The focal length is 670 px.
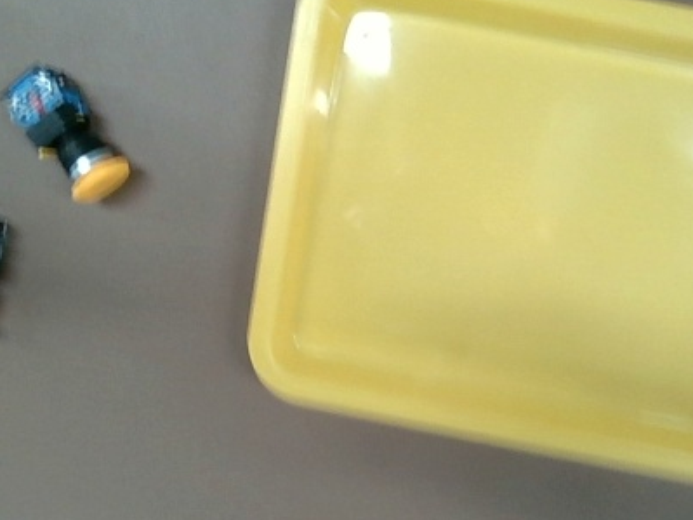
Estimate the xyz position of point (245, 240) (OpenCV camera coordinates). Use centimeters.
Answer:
(-6.4, -1.2, 43.6)

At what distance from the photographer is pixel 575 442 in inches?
16.42

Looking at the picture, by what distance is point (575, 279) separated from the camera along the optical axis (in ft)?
1.379

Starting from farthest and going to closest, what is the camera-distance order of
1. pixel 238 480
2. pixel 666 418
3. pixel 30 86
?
pixel 238 480 → pixel 666 418 → pixel 30 86

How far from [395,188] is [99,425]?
10.30 inches

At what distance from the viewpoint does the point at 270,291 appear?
412mm

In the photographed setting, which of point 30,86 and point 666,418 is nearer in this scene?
point 30,86

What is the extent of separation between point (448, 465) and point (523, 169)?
201 mm

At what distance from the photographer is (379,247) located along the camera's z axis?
16.89 inches

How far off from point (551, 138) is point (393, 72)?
0.338 ft

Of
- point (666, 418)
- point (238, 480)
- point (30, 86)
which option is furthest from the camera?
point (238, 480)

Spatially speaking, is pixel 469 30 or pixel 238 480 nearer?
pixel 469 30

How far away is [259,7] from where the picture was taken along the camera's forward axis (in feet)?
1.353

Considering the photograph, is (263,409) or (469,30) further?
(263,409)

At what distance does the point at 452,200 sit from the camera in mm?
420

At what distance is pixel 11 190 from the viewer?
445 mm

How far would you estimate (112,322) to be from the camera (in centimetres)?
45.3

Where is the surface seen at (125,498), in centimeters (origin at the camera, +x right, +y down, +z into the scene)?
(-15.8, 17.1, 47.3)

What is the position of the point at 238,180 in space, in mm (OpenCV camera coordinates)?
(-68, -50, 430)

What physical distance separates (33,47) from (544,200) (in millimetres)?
329

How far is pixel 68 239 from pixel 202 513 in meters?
0.211

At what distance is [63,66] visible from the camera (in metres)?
0.428

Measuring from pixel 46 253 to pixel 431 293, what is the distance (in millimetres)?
255
